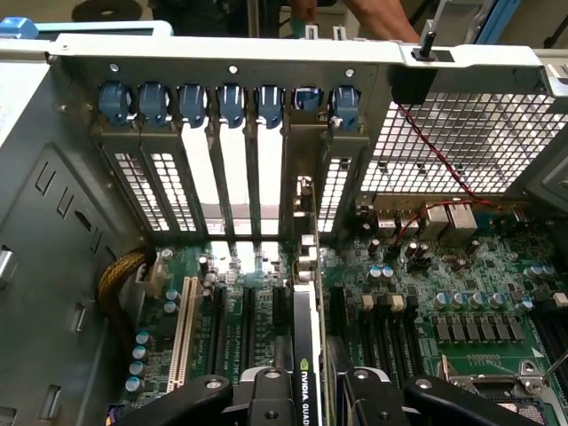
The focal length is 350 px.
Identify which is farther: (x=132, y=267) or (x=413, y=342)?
(x=413, y=342)

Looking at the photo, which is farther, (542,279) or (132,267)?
(542,279)

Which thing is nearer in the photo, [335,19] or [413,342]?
[413,342]

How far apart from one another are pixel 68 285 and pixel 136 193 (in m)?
0.073

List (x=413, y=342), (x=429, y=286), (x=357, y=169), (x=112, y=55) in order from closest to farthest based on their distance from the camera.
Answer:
(x=112, y=55)
(x=357, y=169)
(x=413, y=342)
(x=429, y=286)

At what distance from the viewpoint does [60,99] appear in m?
0.159

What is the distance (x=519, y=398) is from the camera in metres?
0.215

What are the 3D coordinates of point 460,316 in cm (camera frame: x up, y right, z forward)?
(-7.0, 12.5, 24.5)

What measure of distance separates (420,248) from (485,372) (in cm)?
9.1

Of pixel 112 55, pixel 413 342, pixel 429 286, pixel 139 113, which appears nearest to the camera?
pixel 112 55

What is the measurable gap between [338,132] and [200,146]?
7.7 centimetres

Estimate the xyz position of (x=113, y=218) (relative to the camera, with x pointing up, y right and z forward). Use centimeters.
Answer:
(-0.1, -10.5, 21.5)

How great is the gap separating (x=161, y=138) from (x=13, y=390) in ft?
0.417

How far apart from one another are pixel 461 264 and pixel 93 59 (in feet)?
0.881

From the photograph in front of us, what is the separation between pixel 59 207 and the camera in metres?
0.161

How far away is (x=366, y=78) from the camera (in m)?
0.171

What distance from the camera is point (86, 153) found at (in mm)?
182

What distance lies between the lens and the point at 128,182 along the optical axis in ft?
0.699

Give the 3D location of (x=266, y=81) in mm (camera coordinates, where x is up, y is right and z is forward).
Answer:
(68, -8, 174)

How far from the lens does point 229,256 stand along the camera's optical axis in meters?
0.267

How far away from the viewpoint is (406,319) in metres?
0.240

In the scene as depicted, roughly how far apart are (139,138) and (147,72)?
3.5 centimetres

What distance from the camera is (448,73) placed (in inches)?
6.45
